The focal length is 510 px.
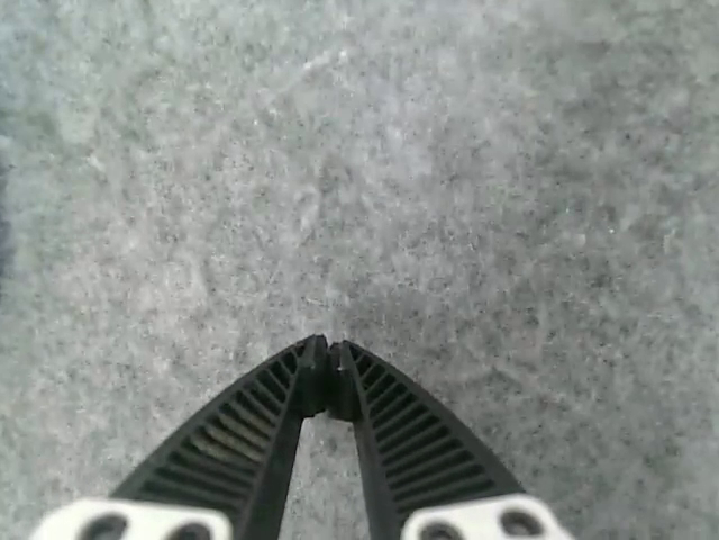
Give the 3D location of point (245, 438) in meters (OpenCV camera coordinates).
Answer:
(-0.023, 0.031, 0.093)

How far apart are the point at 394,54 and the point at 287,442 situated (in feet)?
0.365

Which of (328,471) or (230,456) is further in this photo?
(328,471)

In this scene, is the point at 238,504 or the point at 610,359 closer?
the point at 238,504

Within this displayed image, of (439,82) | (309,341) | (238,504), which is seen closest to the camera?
(238,504)

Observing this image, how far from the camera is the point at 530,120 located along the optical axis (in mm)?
144

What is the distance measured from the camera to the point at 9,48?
157 mm

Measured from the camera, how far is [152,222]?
0.147 meters

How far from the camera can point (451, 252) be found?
141 mm

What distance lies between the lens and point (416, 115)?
0.146 meters

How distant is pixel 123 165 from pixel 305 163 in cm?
5.4

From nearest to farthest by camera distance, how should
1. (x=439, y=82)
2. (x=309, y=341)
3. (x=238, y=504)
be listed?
1. (x=238, y=504)
2. (x=309, y=341)
3. (x=439, y=82)

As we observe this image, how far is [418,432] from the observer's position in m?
0.097

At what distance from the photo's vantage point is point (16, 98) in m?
0.155

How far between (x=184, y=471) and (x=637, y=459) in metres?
0.112

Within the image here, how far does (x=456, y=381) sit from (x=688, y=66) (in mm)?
110

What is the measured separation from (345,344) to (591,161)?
8.5cm

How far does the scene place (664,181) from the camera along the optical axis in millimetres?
140

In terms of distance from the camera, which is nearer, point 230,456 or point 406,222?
point 230,456

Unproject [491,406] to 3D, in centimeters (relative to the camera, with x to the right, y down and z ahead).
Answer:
(3.2, 3.6, 13.5)

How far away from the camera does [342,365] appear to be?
0.119 m

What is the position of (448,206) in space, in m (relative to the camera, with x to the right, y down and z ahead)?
(0.022, -0.018, 0.142)

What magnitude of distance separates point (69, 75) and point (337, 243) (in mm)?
98
